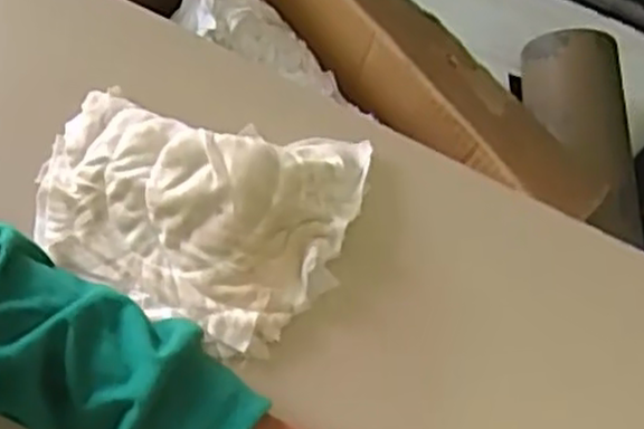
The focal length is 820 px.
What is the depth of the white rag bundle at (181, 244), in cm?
45.9
